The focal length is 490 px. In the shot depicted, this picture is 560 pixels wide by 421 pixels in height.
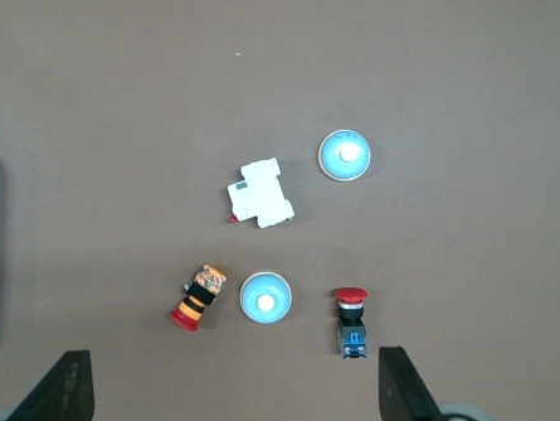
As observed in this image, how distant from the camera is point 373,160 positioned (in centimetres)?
61.8

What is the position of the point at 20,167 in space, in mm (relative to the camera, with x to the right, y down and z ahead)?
(-329, -55, 604)

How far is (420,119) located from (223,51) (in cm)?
26.6

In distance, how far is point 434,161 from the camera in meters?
0.62

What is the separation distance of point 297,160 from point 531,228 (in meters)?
0.31

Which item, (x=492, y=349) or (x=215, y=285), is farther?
(x=492, y=349)

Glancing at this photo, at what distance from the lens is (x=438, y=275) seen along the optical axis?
0.63m

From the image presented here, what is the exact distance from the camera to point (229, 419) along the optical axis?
24.57 inches

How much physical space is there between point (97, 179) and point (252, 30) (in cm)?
27.2

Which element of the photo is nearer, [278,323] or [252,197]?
[252,197]

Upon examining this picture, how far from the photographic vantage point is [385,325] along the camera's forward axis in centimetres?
62.6

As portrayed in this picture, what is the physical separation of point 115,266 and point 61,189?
0.12 metres

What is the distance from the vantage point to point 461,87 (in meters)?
0.62

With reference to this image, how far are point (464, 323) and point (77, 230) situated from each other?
0.50m

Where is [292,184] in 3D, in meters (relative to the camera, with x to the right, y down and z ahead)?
(0.016, -0.033, 0.616)

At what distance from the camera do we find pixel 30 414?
11.6 centimetres

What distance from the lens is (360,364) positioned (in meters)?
0.63

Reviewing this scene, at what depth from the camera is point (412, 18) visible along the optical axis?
24.15 inches

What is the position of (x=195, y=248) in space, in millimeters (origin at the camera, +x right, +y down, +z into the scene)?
(-106, 48, 615)

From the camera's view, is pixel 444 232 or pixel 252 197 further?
pixel 444 232

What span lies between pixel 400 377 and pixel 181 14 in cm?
57.8
